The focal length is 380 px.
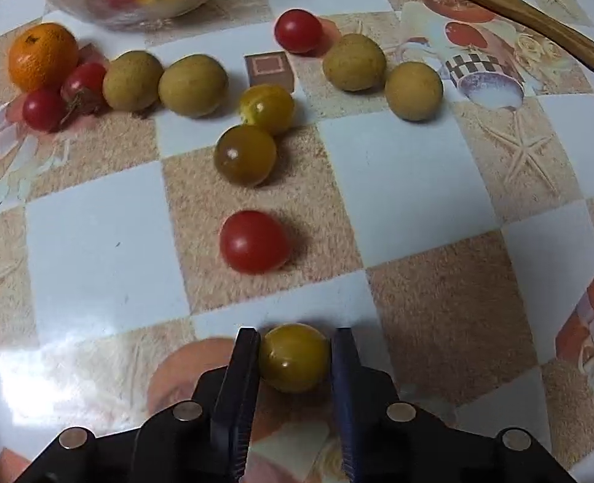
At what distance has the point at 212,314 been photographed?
0.430ft

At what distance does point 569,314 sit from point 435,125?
109mm

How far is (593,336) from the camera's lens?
0.458ft

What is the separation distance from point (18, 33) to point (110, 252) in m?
0.163

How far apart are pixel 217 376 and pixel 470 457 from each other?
0.219ft

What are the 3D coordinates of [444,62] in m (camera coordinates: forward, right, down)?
(0.168, 0.076, -0.091)

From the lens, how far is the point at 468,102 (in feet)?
0.536

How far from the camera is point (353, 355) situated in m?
0.105

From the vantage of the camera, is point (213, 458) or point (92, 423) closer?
point (213, 458)

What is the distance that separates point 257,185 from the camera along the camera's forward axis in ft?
0.473

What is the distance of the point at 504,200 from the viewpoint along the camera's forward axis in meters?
0.152

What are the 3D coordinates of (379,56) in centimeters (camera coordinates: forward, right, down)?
(14.1, 3.4, -7.6)

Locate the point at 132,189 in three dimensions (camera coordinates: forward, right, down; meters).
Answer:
(0.140, -0.065, -0.021)

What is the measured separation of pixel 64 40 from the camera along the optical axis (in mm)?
130

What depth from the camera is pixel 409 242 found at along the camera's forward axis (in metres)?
0.143

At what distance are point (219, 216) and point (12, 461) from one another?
142mm

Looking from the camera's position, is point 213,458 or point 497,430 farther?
point 497,430

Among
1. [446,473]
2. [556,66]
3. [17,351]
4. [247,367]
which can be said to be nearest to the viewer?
[446,473]

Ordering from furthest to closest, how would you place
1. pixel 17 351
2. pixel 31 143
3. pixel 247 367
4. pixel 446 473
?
pixel 31 143 → pixel 17 351 → pixel 247 367 → pixel 446 473

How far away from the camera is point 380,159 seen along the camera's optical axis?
5.94 inches

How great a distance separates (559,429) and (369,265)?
122mm

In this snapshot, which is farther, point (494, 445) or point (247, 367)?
point (247, 367)

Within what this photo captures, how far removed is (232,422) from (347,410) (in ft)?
0.088
